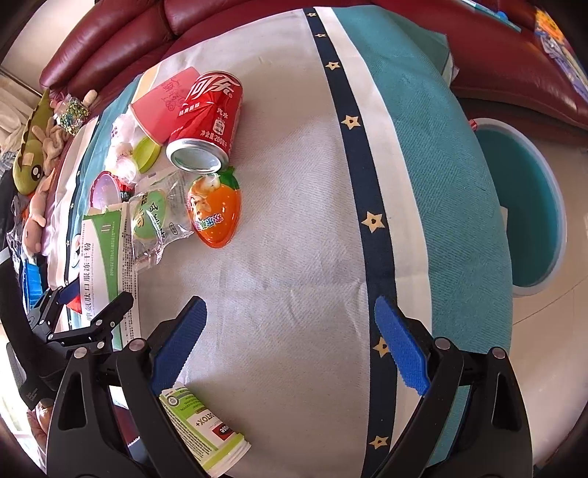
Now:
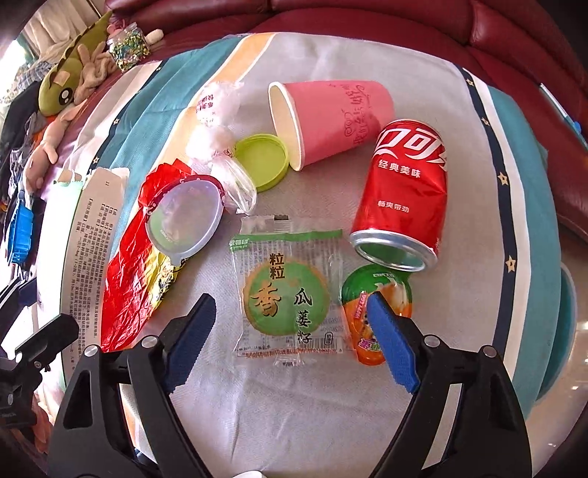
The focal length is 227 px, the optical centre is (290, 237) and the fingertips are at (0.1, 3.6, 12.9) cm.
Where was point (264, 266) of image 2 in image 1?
[139, 202]
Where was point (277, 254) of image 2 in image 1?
[146, 193]
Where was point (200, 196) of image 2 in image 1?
[114, 185]
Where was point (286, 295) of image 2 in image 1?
[146, 210]
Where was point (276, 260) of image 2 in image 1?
[144, 196]
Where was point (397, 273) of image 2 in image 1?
[217, 171]
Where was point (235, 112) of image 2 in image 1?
[131, 130]
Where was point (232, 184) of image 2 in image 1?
[126, 170]
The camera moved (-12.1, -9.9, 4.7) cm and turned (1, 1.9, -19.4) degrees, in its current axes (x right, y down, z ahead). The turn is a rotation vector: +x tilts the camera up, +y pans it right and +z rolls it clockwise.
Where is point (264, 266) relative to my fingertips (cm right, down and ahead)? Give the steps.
In image 1: (139, 202)
Lens distortion: too large to triangulate
Depth by eye ≈ 13.7 cm
Right of the camera = (x − centre x) × depth ÷ focal length = (264 − 290) × 13.7 ÷ 227 = -1.6 cm
Down from the camera = (y − centre y) × depth ÷ focal length = (266 − 237) × 13.7 ÷ 227 = 1.8 cm
Offset = (right, down, depth) − fingertips = (-1.6, 1.8, 13.7) − (0.1, 3.6, 12.9) = (-1.7, -1.8, 0.8) cm
Would the fingertips close on that exact spot? maybe
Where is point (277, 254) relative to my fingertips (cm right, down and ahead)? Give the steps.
In image 1: (146, 193)
Lens distortion: too large to triangulate
Depth by eye ≈ 14.0 cm
Right of the camera = (x − centre x) × depth ÷ focal length = (277 − 290) × 14.0 ÷ 227 = -0.8 cm
Down from the camera = (y − centre y) × depth ÷ focal length = (254 − 237) × 14.0 ÷ 227 = 1.0 cm
Offset = (right, down, depth) − fingertips = (-0.8, 1.0, 14.0) − (0.1, 3.6, 12.9) = (-0.9, -2.6, 1.1) cm
Would the fingertips close on that exact spot? no
